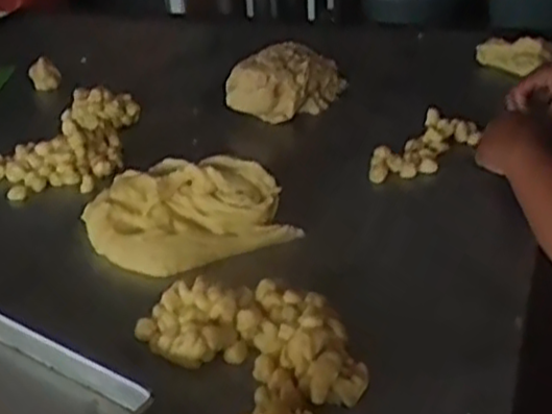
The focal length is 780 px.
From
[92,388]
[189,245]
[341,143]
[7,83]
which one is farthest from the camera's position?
[7,83]

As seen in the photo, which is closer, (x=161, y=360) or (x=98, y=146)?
(x=161, y=360)

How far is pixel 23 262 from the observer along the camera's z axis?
0.81 m

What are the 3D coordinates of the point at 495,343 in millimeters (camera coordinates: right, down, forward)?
(190, 119, 680)

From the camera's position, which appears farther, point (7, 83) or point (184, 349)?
point (7, 83)

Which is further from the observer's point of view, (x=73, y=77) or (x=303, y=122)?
(x=73, y=77)

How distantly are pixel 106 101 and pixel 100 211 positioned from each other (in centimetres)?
32.5

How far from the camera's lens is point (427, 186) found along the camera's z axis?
953 millimetres

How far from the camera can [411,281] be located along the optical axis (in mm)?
801

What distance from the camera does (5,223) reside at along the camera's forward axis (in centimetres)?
90.2

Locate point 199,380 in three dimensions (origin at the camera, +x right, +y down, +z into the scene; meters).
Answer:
(-0.067, 0.153, 0.686)

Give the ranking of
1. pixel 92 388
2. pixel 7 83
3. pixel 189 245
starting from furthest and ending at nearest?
pixel 7 83 > pixel 189 245 > pixel 92 388

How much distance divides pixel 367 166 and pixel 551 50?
40.9 cm

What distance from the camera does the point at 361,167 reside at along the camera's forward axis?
991mm

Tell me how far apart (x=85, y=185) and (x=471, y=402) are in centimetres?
55.5

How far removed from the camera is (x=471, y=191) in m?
0.92

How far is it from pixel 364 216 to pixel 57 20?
86.9cm

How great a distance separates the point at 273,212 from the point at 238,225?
0.05m

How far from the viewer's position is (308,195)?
3.438 ft

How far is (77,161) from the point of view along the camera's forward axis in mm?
986

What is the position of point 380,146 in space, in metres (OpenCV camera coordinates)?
(0.131, -0.076, 0.981)

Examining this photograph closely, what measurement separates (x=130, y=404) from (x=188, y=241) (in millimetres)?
226

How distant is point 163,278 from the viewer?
801mm
